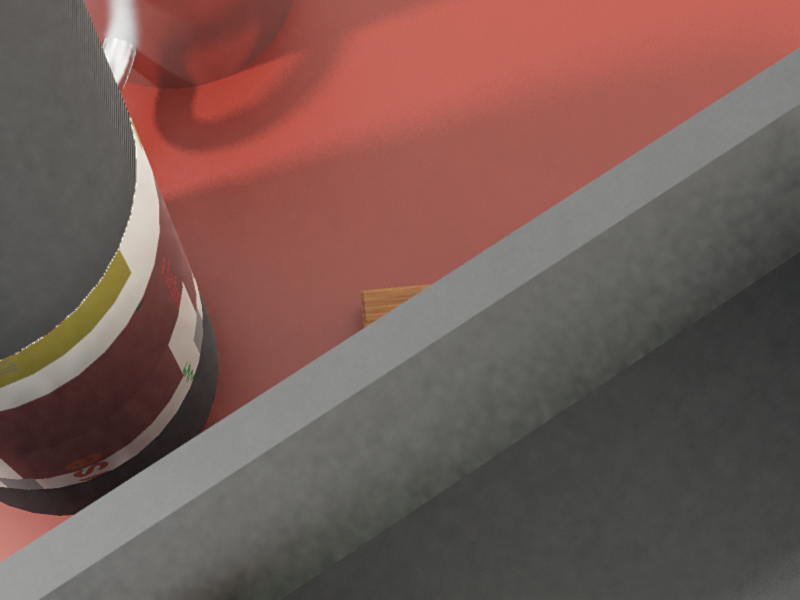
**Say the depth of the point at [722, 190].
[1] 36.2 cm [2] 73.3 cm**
[1] 36.2 cm

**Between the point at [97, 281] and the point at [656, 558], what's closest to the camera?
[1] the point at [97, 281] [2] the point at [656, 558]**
[1] the point at [97, 281]

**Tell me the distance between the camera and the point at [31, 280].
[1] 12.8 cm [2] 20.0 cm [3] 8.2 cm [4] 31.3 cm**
[4] 31.3 cm

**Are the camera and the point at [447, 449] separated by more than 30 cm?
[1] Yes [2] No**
[1] Yes

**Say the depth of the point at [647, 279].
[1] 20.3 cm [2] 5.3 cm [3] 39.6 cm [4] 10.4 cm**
[3] 39.6 cm

